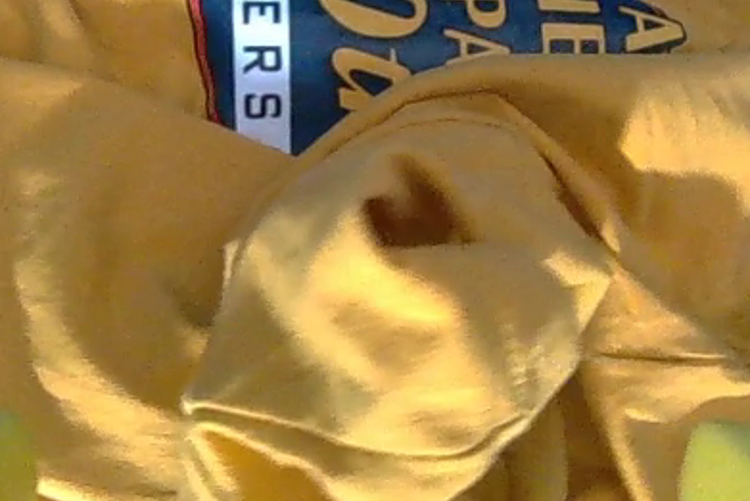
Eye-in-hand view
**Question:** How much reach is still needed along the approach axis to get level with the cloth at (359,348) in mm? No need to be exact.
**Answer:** Approx. 28 millimetres.

